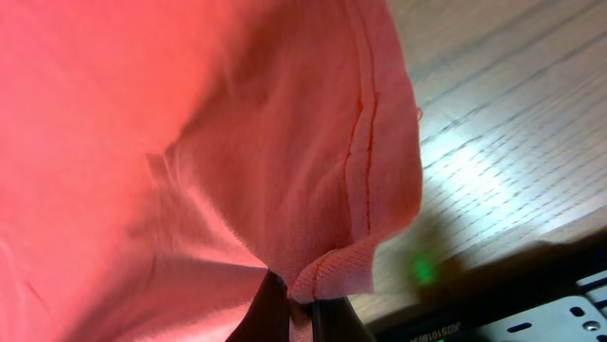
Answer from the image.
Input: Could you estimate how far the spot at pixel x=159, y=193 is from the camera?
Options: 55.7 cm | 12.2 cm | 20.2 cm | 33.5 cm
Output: 20.2 cm
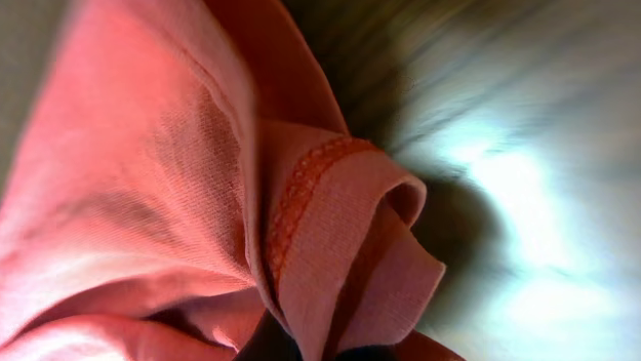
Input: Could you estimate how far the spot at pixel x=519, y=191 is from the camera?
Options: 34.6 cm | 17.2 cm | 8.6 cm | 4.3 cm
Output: 8.6 cm
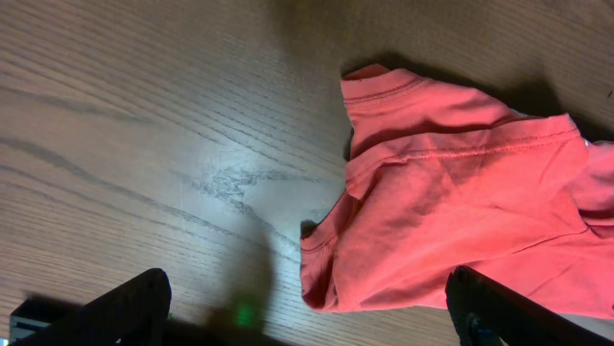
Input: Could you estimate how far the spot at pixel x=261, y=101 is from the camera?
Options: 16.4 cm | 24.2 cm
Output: 24.2 cm
